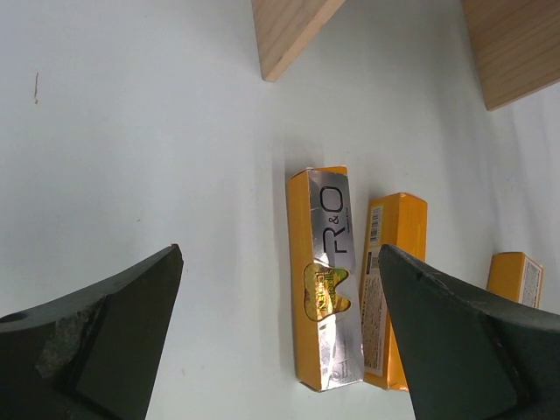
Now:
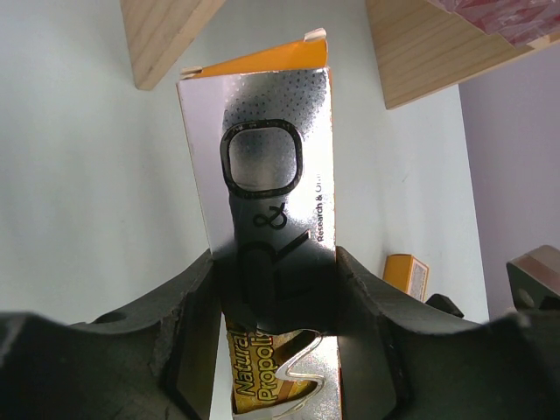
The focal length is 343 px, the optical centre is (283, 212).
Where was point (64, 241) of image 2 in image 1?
[204, 201]
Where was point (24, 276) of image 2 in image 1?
[174, 226]
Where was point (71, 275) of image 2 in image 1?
[208, 230]
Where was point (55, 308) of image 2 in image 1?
[195, 257]
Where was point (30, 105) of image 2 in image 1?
[186, 90]
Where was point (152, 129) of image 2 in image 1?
[275, 115]
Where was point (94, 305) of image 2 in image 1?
[224, 260]
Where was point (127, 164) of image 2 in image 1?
[254, 142]
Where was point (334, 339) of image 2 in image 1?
moved
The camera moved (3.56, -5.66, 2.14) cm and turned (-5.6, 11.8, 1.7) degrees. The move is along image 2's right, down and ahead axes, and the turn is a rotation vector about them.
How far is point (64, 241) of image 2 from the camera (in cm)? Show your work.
Match in image 1: (204, 201)
Lens distortion: small
With the camera's turn undone = (204, 201) rotated by (5.6, -11.8, -1.7) degrees = (123, 169)
Parallax in y = 169 - 241 = -72 px
Pixels from centre = 169 - 212 = -43 px
Depth = (focal length * move down - pixels from centre * move ahead) / parallax = (343 * (-5.66) - (-43) * 2.14) / (-72) = (-1941.38 - (-92.02)) / (-72) = -1849.36 / (-72) = 25.7 cm
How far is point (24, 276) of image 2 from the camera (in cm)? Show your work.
Match in image 1: (174, 226)
Lens distortion: small
With the camera's turn undone = (174, 226) rotated by (5.6, -11.8, -1.7) degrees = (89, 197)
Parallax in y = 197 - 276 = -79 px
Pixels from centre = 197 - 212 = -15 px
Depth = (focal length * move down - pixels from centre * move ahead) / parallax = (343 * (-5.66) - (-15) * 2.14) / (-79) = (-1941.38 - (-32.1)) / (-79) = -1909.28 / (-79) = 24.2 cm
